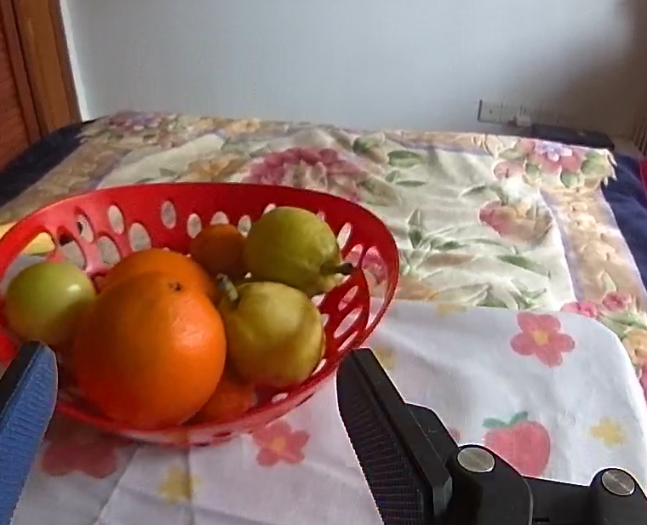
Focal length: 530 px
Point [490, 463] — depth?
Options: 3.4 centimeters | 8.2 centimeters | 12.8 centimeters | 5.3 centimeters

8.2 centimeters

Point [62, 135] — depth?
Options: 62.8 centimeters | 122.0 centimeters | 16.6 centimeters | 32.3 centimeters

122.0 centimeters

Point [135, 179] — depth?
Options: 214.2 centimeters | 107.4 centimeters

107.4 centimeters

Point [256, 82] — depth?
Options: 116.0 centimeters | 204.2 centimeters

204.2 centimeters

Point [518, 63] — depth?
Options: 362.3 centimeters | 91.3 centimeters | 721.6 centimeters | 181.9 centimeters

181.9 centimeters

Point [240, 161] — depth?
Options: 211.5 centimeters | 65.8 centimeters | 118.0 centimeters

118.0 centimeters

